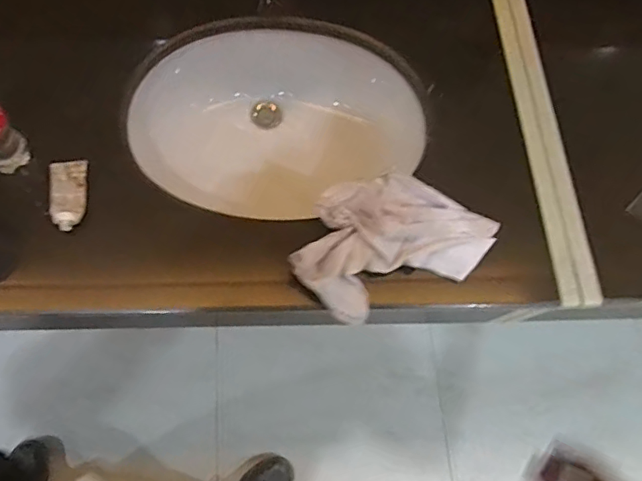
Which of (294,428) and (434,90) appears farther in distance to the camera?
(294,428)

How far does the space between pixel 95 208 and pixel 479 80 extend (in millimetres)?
828

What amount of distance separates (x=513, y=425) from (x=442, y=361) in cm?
23.3

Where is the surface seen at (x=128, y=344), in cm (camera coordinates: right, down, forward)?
(-52.5, 28.2, 134.4)

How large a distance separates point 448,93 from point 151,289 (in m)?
0.766

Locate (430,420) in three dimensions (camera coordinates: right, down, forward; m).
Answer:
(0.288, 0.484, 1.436)

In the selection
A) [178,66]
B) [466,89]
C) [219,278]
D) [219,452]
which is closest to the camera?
[178,66]

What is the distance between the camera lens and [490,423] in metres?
1.437

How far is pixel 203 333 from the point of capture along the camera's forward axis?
1.382 meters

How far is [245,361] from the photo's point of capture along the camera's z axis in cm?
140.7

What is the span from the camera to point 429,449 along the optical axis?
1417 mm

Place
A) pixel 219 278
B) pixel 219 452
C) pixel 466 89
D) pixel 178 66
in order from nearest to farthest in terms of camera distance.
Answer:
pixel 178 66 < pixel 219 278 < pixel 466 89 < pixel 219 452

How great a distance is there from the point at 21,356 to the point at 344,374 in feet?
2.840

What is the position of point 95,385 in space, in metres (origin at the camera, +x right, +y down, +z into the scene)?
(-0.603, 0.388, 1.312)

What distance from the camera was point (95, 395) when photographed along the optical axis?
51.49 inches

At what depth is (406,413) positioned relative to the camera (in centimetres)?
143.9

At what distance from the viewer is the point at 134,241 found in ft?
2.913

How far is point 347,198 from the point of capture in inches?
26.09

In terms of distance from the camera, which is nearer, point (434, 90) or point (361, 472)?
point (434, 90)

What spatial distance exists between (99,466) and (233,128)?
0.953 meters

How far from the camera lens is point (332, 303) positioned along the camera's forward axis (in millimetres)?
639

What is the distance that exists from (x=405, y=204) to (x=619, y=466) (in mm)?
1175
